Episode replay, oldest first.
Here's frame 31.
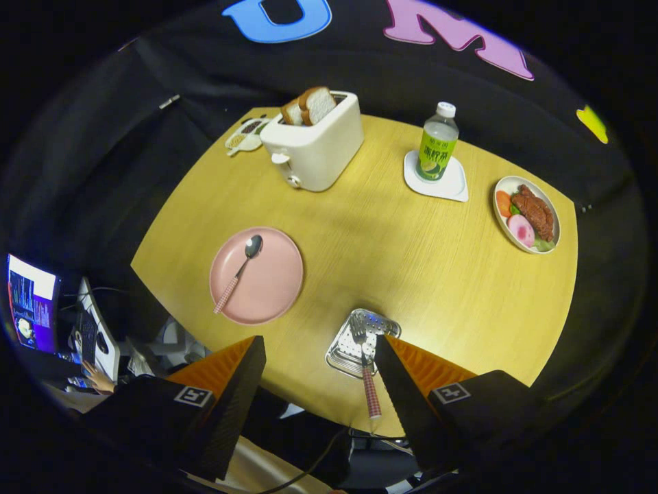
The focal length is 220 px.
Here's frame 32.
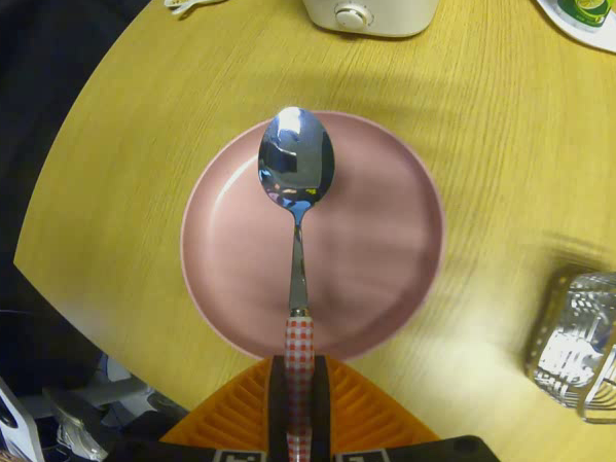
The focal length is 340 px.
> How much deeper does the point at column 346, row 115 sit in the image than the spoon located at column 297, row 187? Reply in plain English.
Depth-wise, the point at column 346, row 115 exceeds the spoon located at column 297, row 187 by 57 mm.
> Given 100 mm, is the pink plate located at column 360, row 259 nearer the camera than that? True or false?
False.
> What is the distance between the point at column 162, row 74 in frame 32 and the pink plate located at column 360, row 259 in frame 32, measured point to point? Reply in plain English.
Straight-line distance, the point at column 162, row 74 in frame 32 to the pink plate located at column 360, row 259 in frame 32: 353 mm.
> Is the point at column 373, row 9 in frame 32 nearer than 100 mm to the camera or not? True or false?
False.
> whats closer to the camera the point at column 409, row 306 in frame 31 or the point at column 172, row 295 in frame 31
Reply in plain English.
Comparing how far the point at column 409, row 306 in frame 31 and the point at column 172, row 295 in frame 31 are from the camera, the nearer is the point at column 409, row 306 in frame 31.
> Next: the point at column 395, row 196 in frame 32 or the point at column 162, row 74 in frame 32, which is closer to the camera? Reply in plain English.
Of the two, the point at column 395, row 196 in frame 32 and the point at column 162, row 74 in frame 32, the one nearest the camera is the point at column 395, row 196 in frame 32.
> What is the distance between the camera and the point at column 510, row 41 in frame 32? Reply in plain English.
Relative to the camera, the point at column 510, row 41 in frame 32 sits at a depth of 237 mm.
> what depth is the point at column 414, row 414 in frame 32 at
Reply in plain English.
The estimated depth of the point at column 414, row 414 in frame 32 from the camera is 203 mm.
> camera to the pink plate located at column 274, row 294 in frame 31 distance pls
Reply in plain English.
Along the camera's viewing axis, the pink plate located at column 274, row 294 in frame 31 is 387 mm out.
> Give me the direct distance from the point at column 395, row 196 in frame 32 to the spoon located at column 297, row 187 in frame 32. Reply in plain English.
The distance from the point at column 395, row 196 in frame 32 to the spoon located at column 297, row 187 in frame 32 is 89 mm.
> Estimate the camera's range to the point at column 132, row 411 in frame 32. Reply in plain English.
Seen from the camera, the point at column 132, row 411 in frame 32 lies at a depth of 1000 mm.
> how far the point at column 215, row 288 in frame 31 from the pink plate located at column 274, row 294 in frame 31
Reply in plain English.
Going straight from the point at column 215, row 288 in frame 31 to the pink plate located at column 274, row 294 in frame 31 covers 133 mm.
